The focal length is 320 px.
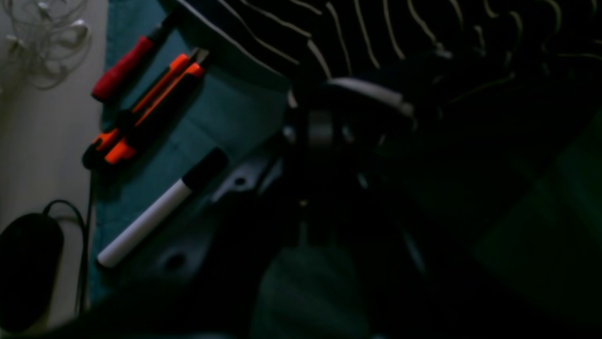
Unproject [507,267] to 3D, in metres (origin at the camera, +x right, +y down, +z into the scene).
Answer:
(0.136, 0.064, 0.205)

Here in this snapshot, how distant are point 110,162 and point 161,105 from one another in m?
0.071

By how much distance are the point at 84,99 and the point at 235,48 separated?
0.606 feet

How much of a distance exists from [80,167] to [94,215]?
5.7cm

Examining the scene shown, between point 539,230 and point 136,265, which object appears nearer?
point 539,230

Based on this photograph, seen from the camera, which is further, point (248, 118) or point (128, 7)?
point (128, 7)

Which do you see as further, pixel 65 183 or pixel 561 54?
pixel 65 183

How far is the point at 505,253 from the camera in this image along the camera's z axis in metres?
0.207

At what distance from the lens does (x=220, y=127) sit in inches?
11.76

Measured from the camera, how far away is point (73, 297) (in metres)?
0.308

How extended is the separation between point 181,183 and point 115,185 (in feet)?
0.278

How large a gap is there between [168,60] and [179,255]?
319 mm

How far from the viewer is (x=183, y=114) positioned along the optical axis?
315 mm

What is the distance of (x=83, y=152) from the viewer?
344 mm

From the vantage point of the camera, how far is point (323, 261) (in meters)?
0.244

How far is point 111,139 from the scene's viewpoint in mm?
314

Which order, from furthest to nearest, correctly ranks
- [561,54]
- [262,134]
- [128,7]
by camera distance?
1. [128,7]
2. [262,134]
3. [561,54]

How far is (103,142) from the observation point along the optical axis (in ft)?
1.034

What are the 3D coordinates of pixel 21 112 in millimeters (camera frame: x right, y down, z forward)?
(-327, -68, 388)

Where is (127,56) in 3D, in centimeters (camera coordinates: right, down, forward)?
(-17.8, -11.6, 33.6)

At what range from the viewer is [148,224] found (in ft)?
0.929

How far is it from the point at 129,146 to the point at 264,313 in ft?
0.646

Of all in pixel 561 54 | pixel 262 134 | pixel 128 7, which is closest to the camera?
pixel 561 54
